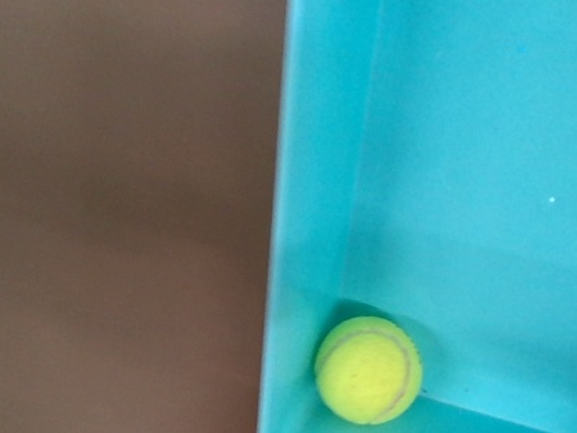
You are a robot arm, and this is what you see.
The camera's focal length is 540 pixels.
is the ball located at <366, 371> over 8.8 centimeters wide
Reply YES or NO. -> NO
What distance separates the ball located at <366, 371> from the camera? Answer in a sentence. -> From the viewpoint of this photo, the ball located at <366, 371> is 0.306 meters away.
